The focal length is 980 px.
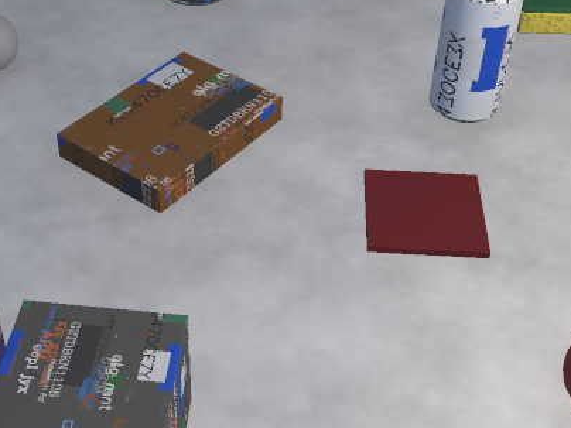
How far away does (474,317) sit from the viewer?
0.718 meters

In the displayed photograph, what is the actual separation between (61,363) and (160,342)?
0.193 feet

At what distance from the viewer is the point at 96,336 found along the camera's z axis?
0.578 m

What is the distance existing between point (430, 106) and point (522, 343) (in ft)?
0.930

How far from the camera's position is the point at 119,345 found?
574 millimetres

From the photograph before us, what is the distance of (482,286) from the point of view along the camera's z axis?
2.434 feet

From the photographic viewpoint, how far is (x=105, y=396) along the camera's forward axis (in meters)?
0.547

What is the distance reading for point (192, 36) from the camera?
984 millimetres

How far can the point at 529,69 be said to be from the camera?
0.960 metres

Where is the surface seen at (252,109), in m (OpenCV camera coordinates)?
(-0.029, -0.092, 0.852)

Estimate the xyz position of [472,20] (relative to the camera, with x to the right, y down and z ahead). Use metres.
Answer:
(0.155, -0.161, 0.816)

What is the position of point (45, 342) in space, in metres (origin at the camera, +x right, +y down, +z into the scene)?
(-0.142, 0.076, 0.573)

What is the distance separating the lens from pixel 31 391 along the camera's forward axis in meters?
0.546

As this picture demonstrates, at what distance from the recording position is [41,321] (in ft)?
1.919

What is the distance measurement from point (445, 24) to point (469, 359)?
11.98 inches
